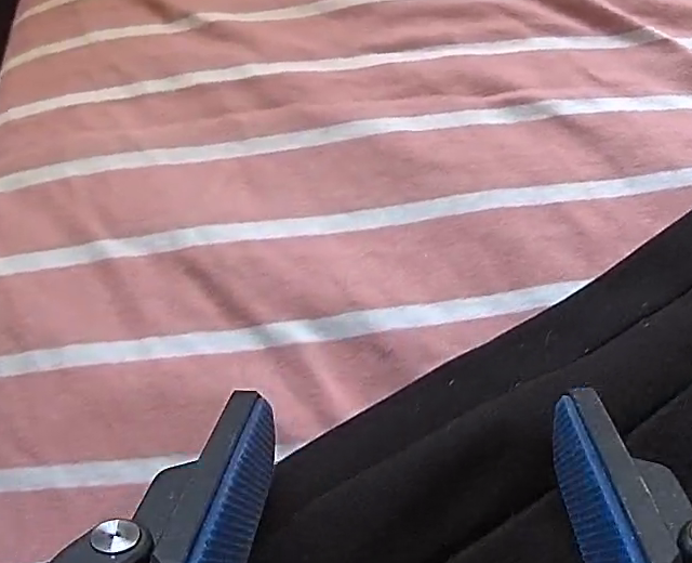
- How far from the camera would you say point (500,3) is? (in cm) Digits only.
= 22.4
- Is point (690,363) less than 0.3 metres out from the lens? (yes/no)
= yes
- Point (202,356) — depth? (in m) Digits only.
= 0.172
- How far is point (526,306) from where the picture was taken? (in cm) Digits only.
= 17.4
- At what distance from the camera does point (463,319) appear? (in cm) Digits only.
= 17.3
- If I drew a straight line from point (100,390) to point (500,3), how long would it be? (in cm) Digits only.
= 18.7
